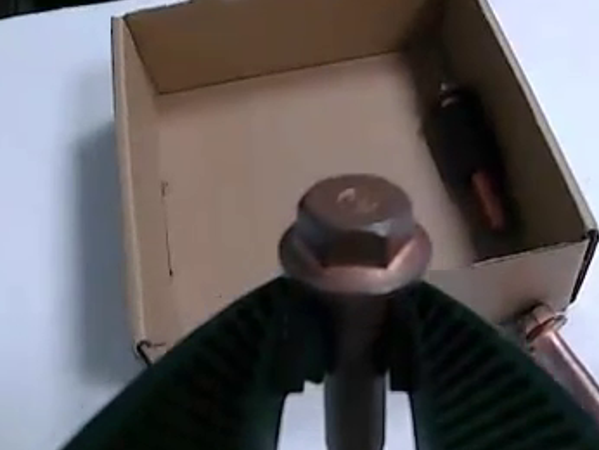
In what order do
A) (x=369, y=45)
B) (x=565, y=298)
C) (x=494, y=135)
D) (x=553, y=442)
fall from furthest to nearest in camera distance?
(x=369, y=45) > (x=494, y=135) > (x=565, y=298) > (x=553, y=442)

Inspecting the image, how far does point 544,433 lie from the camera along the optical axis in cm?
9.4

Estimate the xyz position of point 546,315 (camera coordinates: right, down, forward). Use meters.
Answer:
(0.089, 0.033, 0.280)

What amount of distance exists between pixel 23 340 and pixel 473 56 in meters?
0.213

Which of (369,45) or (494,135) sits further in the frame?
(369,45)

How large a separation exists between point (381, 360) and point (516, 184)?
19.1cm

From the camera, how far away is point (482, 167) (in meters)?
0.317

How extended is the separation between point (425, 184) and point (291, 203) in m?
0.057

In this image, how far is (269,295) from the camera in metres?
0.125

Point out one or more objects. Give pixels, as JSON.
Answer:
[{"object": "bolt", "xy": [355, 402]}]

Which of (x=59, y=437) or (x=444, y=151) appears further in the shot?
(x=444, y=151)

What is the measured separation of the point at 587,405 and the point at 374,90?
171 millimetres

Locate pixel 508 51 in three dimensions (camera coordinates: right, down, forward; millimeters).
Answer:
(82, -69, 298)

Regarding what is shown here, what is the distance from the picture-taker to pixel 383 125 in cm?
35.1

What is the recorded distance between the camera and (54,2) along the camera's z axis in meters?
1.439

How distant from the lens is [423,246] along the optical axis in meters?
0.124

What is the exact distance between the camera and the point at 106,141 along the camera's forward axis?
0.366m

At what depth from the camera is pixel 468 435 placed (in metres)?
0.095
